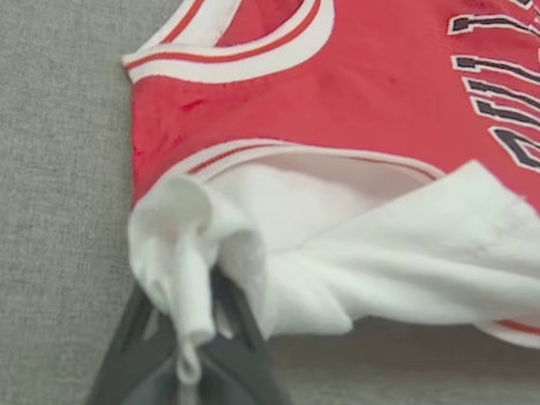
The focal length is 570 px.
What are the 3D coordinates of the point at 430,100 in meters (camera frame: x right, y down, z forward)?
(0.065, -0.042, 0.250)

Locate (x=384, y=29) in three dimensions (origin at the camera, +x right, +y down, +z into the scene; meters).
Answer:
(0.051, -0.079, 0.274)

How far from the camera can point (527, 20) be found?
12.38 inches

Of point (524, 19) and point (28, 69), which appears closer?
point (28, 69)

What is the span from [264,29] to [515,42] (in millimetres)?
127

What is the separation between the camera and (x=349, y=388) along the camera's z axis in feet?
0.592

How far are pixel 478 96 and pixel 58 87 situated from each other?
17.7cm

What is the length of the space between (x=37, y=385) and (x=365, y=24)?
0.694 feet

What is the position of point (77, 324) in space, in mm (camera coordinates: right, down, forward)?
(-56, 36, 157)

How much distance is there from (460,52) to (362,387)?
17.2 cm

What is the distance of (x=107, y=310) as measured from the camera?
0.532ft

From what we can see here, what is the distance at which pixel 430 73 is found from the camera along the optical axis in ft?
0.863

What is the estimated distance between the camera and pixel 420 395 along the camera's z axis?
188 millimetres

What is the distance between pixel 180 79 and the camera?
0.705 ft

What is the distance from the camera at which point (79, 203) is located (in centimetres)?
17.7

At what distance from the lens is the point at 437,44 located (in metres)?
0.280

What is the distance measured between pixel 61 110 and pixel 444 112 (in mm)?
154

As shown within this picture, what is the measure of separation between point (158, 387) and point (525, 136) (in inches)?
8.76

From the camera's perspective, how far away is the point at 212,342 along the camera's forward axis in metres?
0.079
